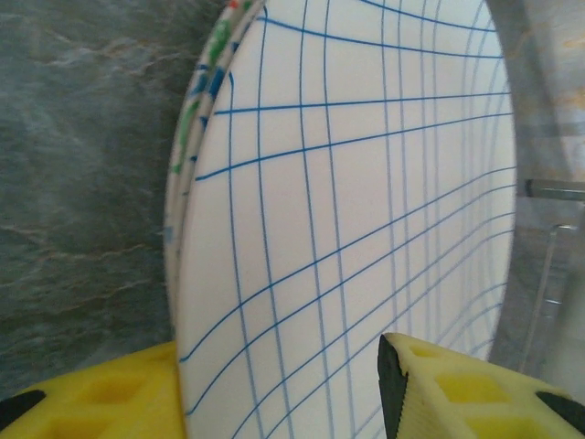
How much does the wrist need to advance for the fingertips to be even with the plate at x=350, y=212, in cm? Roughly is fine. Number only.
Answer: 7
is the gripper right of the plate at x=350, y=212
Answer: nope
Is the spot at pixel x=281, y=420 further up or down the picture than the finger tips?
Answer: down
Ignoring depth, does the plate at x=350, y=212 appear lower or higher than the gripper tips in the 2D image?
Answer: higher
